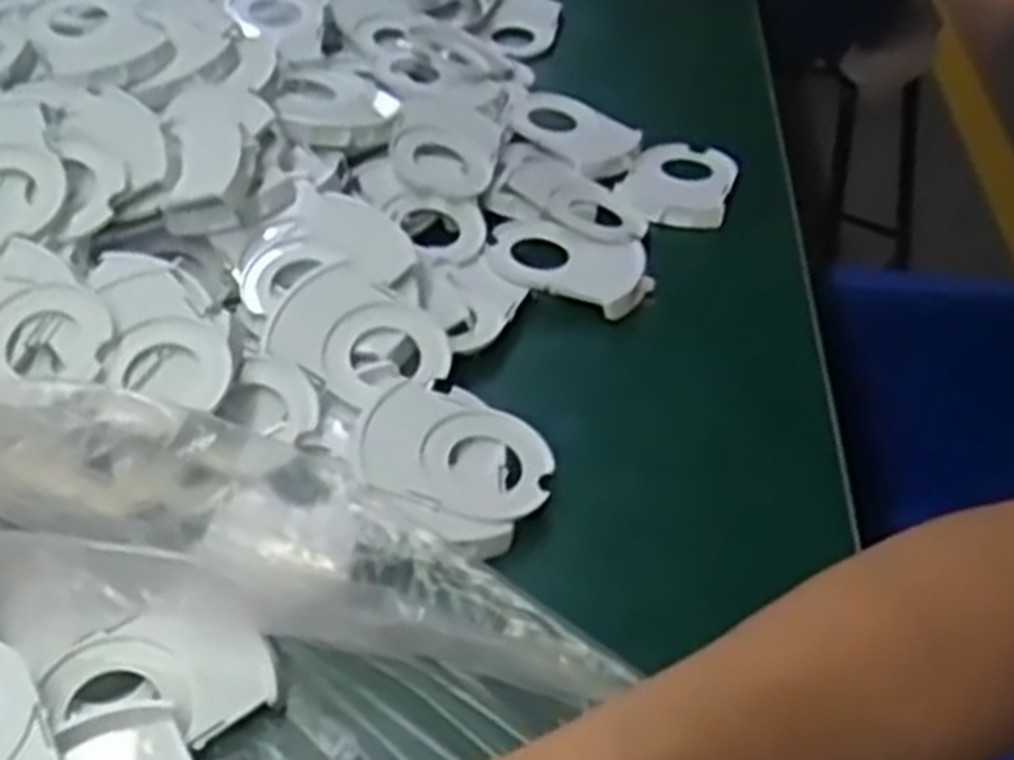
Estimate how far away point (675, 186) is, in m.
0.613
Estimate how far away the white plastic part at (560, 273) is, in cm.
55.7
